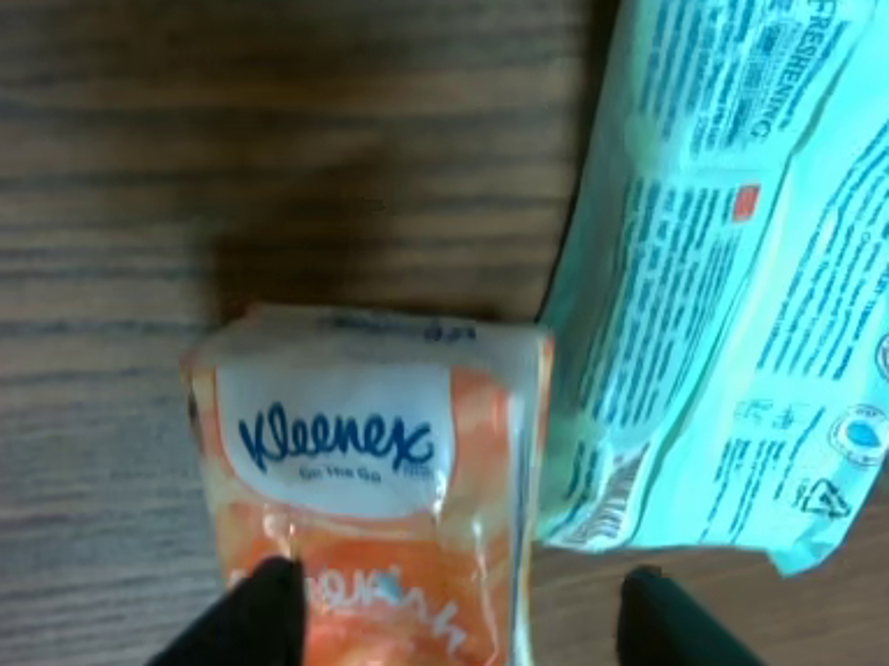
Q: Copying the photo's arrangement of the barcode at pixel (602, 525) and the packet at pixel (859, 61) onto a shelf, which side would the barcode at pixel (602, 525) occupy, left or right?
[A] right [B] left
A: [B]
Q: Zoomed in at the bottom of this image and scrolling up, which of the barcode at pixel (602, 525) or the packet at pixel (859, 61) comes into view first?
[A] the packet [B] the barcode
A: [B]
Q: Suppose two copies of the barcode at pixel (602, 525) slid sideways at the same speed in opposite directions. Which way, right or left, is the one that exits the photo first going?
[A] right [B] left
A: [A]
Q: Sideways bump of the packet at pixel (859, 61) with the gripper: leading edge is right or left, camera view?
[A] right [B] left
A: [A]
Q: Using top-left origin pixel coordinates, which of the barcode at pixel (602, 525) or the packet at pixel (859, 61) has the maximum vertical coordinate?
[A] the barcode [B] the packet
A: [A]
